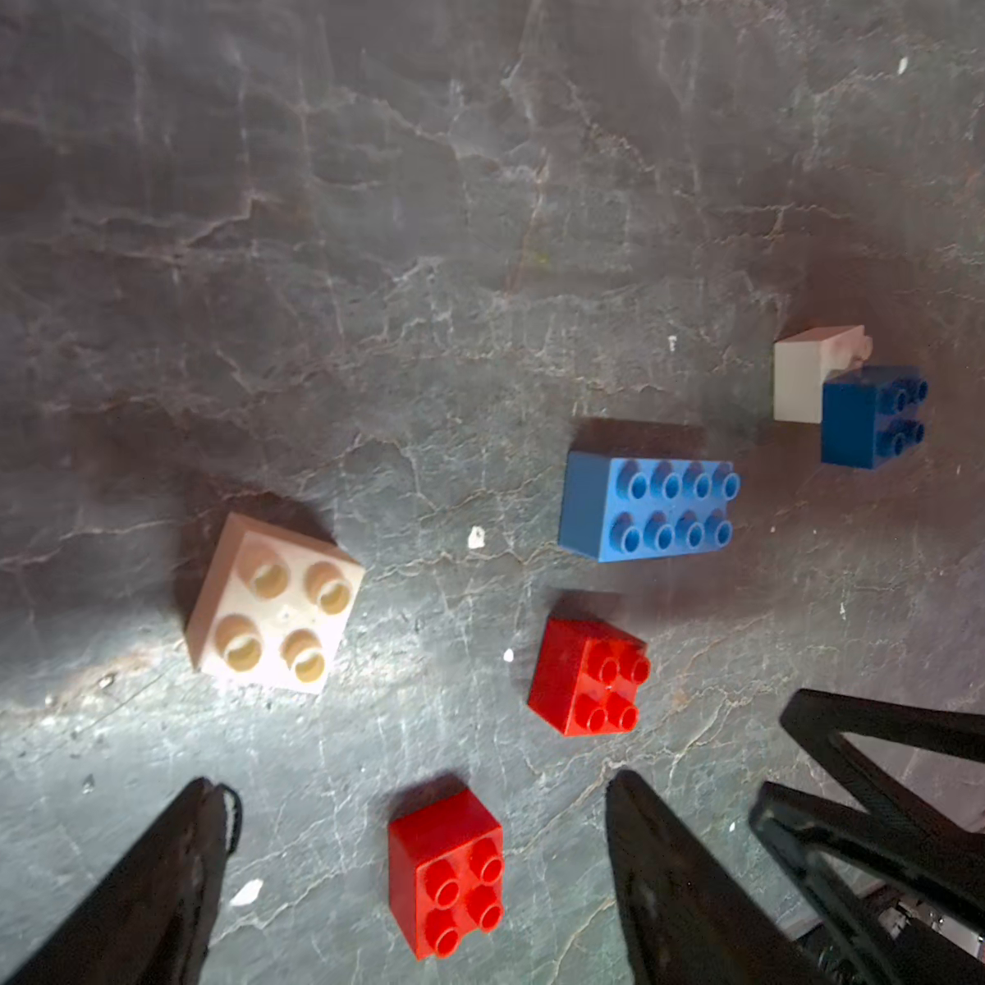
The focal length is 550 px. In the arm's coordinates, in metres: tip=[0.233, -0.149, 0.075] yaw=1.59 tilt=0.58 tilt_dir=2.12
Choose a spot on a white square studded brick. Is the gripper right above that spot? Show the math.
White square studded brick: at (268, 620)
Spot straight below the gripper: (325, 685)
Gap right in the image ≈ -0.012 m
Gap up in the image ≈ 0.016 m
Image right, in the arm's axes = (cos(yaw), sin(yaw)) = (cos(1.59), sin(1.59)) = (-0.019, 1.000)
Image up, in the arm's axes = (-sin(yaw), cos(yaw)) = (-1.000, -0.019)
Move = gap right × image right + gap up × image up = -0.012 × (-0.019, 1.000) + 0.016 × (-1.000, -0.019) = (-0.016, -0.012) m
New position = tip + move = (0.233, -0.149) + (-0.016, -0.012) = (0.217, -0.161) m
Distance to move = √((-0.016)² + (-0.012)²) = 0.02000 m
Lined up (within 0.02 m)? 0.02000 ≥ 0.02, so no
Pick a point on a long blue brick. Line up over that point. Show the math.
Long blue brick: at (641, 507)
Spot straight below the gripper: (325, 685)
Gap right in the image ≈ 0.112 m
Gap up in the image ≈ 0.027 m
Image right, in the arm's axes = (cos(yaw), sin(yaw)) = (cos(1.59), sin(1.59)) = (-0.019, 1.000)
Image up, in the arm's axes = (-sin(yaw), cos(yaw)) = (-1.000, -0.019)
Move = gap right × image right + gap up × image up = 0.112 × (-0.019, 1.000) + 0.027 × (-1.000, -0.019) = (-0.029, 0.111) m
New position = tip + move = (0.233, -0.149) + (-0.029, 0.111) = (0.204, -0.038) m
Distance to move = √((-0.029)² + 0.111²) = 0.115 m
Lined up to begin with (within 0.02 m)? 0.115 ≥ 0.02, so no
